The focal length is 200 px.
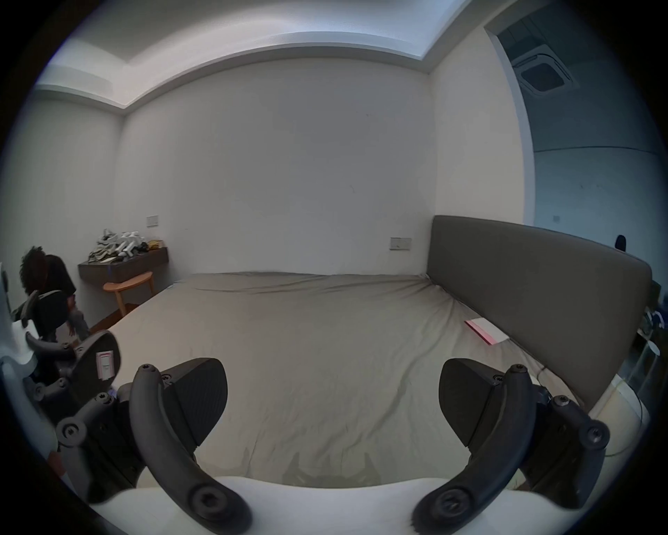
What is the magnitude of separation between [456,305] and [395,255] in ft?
2.078

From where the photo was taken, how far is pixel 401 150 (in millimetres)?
1276

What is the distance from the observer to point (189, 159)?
46.39 inches

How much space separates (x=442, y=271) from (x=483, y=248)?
43.5 centimetres

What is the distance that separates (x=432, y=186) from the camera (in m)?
1.354

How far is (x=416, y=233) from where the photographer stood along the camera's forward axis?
145.2 centimetres

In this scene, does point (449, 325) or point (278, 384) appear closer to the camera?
point (278, 384)

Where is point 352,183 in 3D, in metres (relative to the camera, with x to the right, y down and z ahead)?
(0.131, -0.608, 1.333)

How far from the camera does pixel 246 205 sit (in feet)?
4.356

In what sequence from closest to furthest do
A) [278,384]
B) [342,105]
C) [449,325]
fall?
[278,384] < [449,325] < [342,105]

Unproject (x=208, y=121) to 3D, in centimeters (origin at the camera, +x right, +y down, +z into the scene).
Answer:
(-102.4, -119.4, 110.5)

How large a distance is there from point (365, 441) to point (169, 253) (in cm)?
193.7

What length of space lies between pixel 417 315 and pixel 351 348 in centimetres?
42.0

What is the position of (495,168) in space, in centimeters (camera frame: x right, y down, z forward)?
(86.8, -53.5, 73.9)

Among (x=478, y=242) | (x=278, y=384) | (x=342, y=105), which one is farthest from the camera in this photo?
(x=342, y=105)

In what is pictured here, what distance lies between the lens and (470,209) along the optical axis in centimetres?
100.5

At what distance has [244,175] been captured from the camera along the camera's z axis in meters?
1.267

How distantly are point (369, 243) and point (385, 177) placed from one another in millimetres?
515

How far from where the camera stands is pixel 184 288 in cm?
113.0

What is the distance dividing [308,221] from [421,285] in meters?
0.930

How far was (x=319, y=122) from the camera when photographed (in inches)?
47.07

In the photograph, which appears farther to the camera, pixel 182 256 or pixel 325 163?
pixel 182 256

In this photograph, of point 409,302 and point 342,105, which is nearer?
point 409,302
